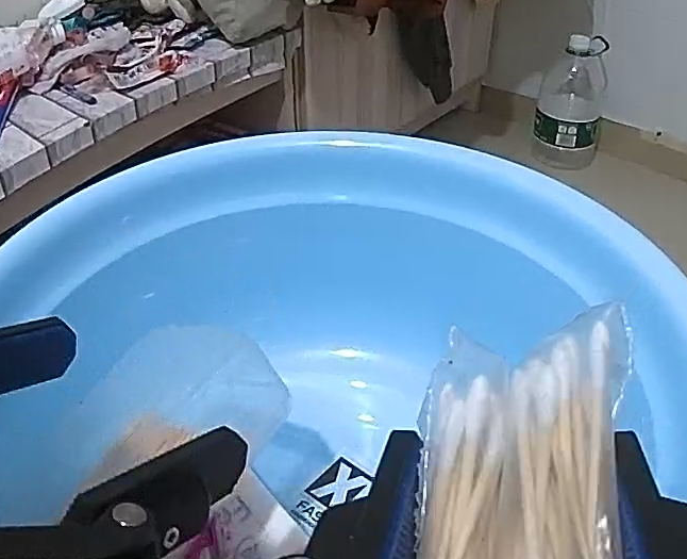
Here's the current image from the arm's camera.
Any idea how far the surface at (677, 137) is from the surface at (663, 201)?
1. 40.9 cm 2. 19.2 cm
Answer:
2.
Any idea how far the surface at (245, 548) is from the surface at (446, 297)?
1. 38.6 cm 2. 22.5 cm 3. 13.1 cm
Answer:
3.
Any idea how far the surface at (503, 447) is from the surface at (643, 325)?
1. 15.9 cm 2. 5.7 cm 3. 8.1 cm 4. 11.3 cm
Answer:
4.
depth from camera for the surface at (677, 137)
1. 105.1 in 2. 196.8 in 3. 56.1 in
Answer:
3.
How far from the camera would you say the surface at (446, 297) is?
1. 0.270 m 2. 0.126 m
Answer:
1.
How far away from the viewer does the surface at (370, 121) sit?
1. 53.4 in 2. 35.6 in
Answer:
1.
